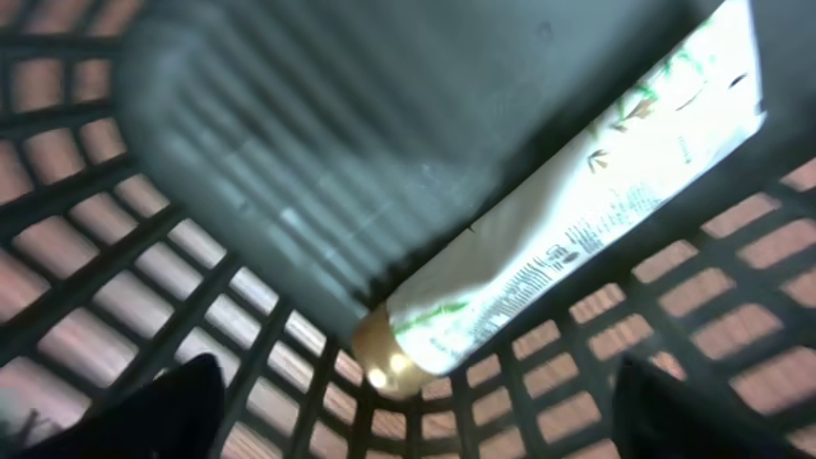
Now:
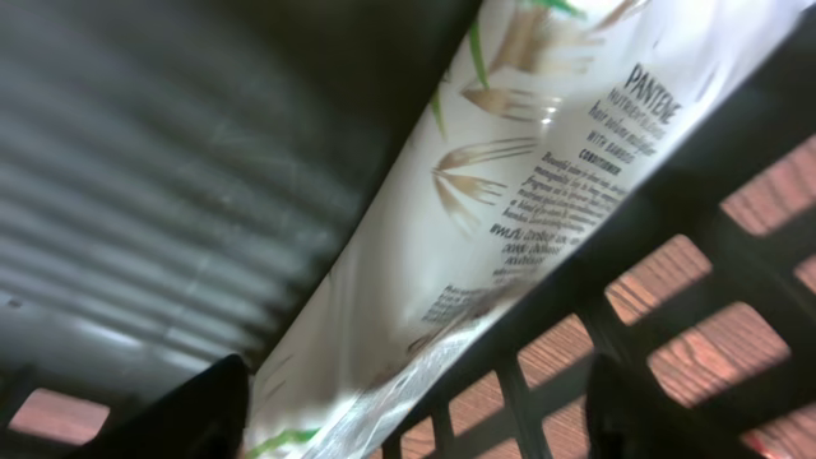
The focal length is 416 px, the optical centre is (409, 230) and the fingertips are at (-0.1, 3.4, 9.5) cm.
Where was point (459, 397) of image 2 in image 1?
[522, 336]
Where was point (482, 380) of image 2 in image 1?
[541, 325]
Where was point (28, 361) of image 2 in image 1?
[236, 249]
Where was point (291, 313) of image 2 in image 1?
[425, 256]
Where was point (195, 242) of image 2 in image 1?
[389, 191]
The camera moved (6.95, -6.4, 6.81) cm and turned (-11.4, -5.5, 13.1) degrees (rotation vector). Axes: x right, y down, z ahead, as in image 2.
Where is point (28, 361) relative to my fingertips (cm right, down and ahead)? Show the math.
Match in image 1: (236, 249)
Lens distortion: small
With the camera's turn undone = (236, 249) rotated by (11.4, 5.5, -13.1) degrees = (280, 200)
Disparity in x = 280 − 28 = 252 px
Pixels from centre = 280 − 409 = -129 px
Depth = (focal length × move right − pixels from centre × move ahead) ÷ disparity = (416 × 6.95 − (-129) × 6.81) ÷ 252 = (2891.2 − (-878.49)) ÷ 252 = 3769.69 ÷ 252 = 15.0 cm
Right of the camera ≈ -13.9 cm
Down from the camera ≈ 4.8 cm
From the fingertips = (right, down, depth) − fingertips = (-13.9, 4.8, 15.0) − (-0.1, 3.4, 9.5) = (-13.8, 1.4, 5.5) cm
Between the fingers? no
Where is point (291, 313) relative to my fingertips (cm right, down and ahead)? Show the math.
Match in image 1: (425, 256)
Lens distortion: small
With the camera's turn undone = (425, 256) rotated by (11.4, 5.5, -13.1) degrees = (461, 164)
Disparity in x = 461 − 291 = 170 px
Pixels from centre = 461 − 409 = 52 px
Depth = (focal length × move right − pixels from centre × move ahead) ÷ disparity = (416 × 6.95 − 52 × 6.81) ÷ 170 = (2891.2 − 354.12) ÷ 170 = 2537.08 ÷ 170 = 14.9 cm
Right of the camera = (x − centre x) × depth ÷ focal length = (291 − 409) × 14.9 ÷ 416 = -4.2 cm
Down from the camera = (y − centre y) × depth ÷ focal length = (313 − 230) × 14.9 ÷ 416 = 3.0 cm
From the fingertips = (right, down, depth) − fingertips = (-4.2, 3.0, 14.9) − (-0.1, 3.4, 9.5) = (-4.1, -0.4, 5.4) cm
Between the fingers? no
